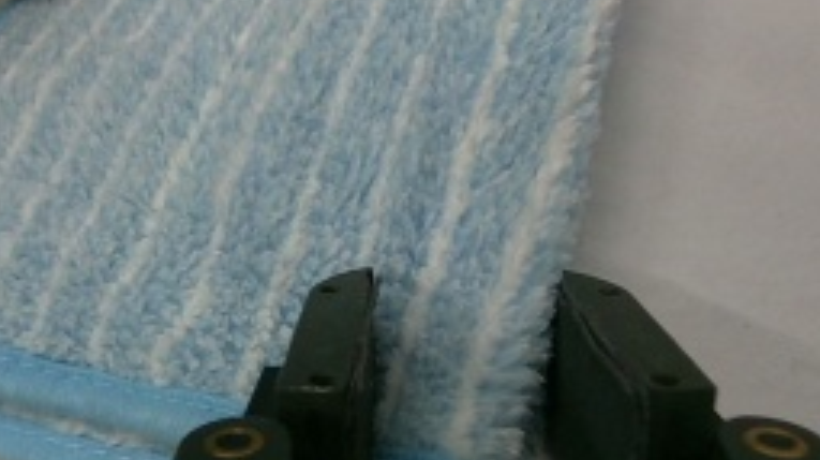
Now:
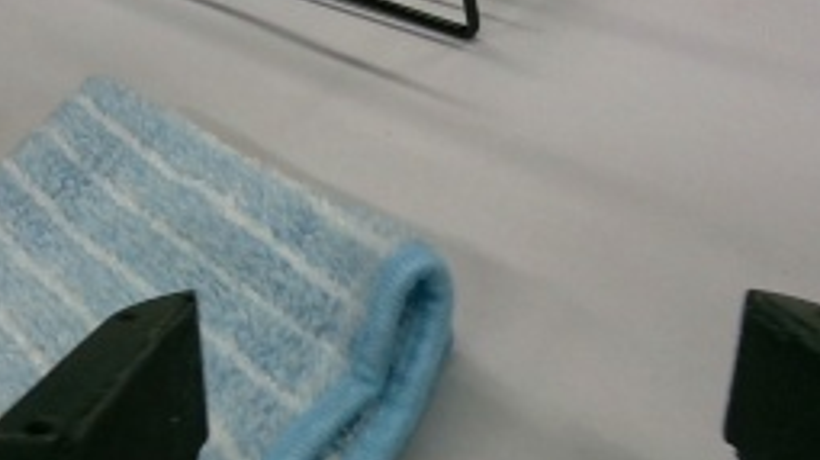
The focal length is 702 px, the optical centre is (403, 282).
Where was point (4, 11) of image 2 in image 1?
out of view
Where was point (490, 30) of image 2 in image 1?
out of view
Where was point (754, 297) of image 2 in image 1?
on the gripper
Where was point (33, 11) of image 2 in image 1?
out of view
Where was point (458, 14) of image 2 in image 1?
out of view
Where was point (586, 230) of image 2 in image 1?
out of view
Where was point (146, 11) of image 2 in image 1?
out of view
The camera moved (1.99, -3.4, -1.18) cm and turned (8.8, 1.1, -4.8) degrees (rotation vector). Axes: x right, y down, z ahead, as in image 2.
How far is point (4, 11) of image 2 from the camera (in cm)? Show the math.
Match in image 1: out of view, so can't triangulate
Depth ≈ 31.0 cm
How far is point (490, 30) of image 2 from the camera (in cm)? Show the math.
Match in image 1: out of view, so can't triangulate
Depth ≈ 23.0 cm
